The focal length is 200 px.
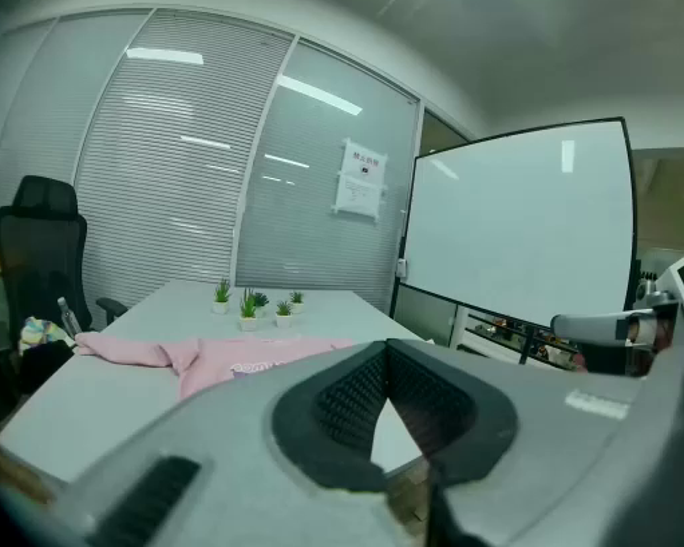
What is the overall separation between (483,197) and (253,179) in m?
1.216

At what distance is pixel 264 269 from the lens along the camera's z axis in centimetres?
114.9

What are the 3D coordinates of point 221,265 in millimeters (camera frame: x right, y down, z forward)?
(-655, -29, 1053)

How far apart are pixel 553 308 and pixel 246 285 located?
1474 mm

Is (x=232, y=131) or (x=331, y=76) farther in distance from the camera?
(x=331, y=76)

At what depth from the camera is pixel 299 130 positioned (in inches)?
40.34

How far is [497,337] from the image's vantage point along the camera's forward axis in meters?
1.887

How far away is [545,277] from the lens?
22.15 inches

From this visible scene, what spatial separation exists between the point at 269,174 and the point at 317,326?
2.811ft

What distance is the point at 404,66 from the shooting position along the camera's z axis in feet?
3.642

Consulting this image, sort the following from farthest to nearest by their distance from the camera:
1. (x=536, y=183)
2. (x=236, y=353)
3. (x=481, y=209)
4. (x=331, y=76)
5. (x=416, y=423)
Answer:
(x=331, y=76) > (x=481, y=209) > (x=536, y=183) > (x=236, y=353) > (x=416, y=423)

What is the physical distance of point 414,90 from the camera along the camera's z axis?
3.807ft

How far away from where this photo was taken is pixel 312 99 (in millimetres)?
993

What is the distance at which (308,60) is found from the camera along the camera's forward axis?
2.953 feet

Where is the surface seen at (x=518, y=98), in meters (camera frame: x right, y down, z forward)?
(2.057, -2.085, 1.278)

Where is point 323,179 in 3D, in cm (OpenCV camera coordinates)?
(-12.7, -56.3, 115.1)

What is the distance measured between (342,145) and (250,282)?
1.002 m

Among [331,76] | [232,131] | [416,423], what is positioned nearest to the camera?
[416,423]

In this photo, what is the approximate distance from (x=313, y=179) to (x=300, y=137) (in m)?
0.274

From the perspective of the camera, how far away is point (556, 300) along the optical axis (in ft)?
1.721

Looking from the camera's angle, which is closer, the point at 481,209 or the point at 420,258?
the point at 481,209

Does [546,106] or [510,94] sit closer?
[546,106]

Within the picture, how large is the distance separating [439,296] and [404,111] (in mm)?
1417
